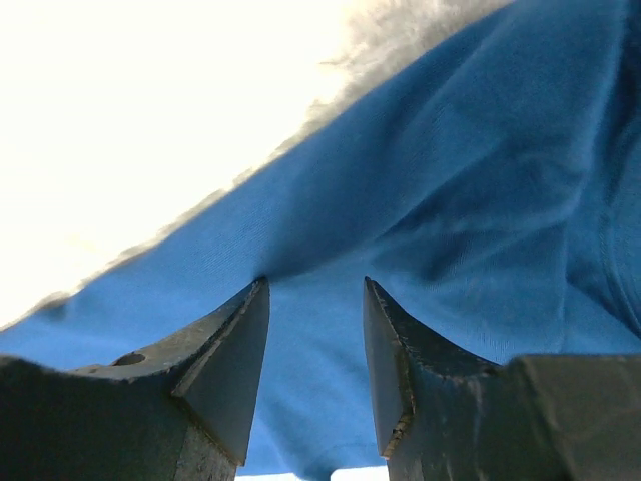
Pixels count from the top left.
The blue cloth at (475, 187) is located 67 millimetres from the end effector's fingertips.
